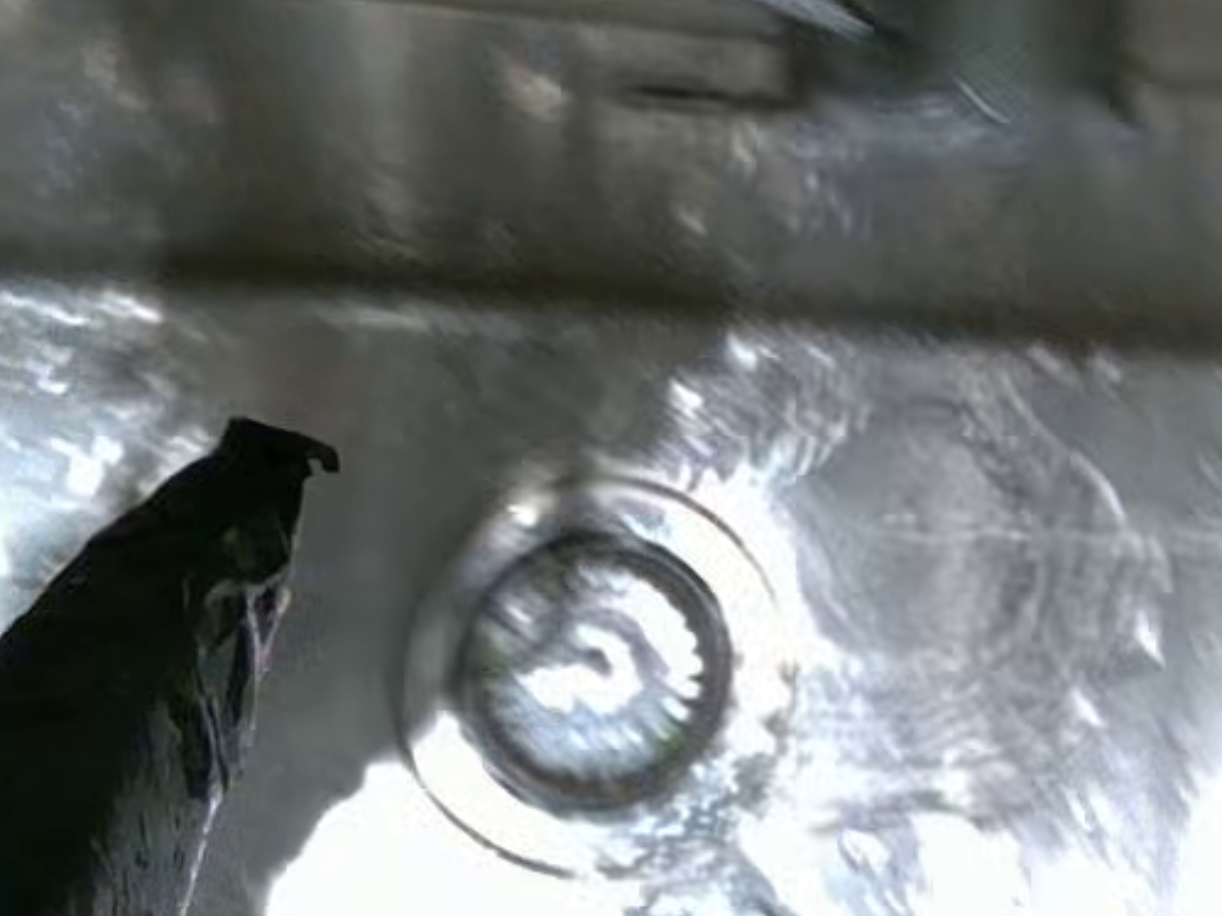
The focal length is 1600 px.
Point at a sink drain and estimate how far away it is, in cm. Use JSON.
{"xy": [588, 677], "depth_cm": 46.8}
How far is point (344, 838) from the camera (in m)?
0.459
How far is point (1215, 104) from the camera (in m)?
0.289
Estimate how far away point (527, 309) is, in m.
0.453
